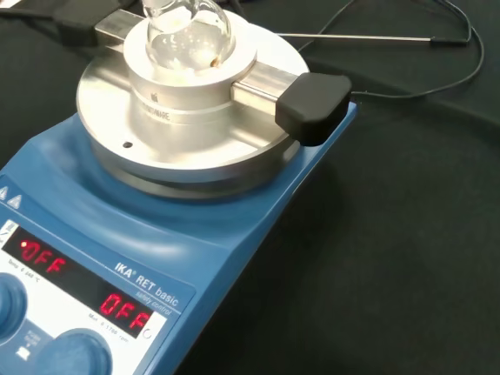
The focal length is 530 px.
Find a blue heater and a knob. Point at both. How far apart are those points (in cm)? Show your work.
Blue heater: pixel (99, 252), depth: about 29.9 cm
Knob: pixel (74, 364), depth: about 26.8 cm
Offset in the image plane: about 5.4 cm
Depth offset = 29.9 - 26.8 = 3.1 cm
Total distance = sqrt(offset in the image plane^2 + depth offset^2) = sqrt(5.4^2 + 3.1^2) = 6.2 cm
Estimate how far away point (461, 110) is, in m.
0.432
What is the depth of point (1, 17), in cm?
54.7
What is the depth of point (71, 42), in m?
0.345
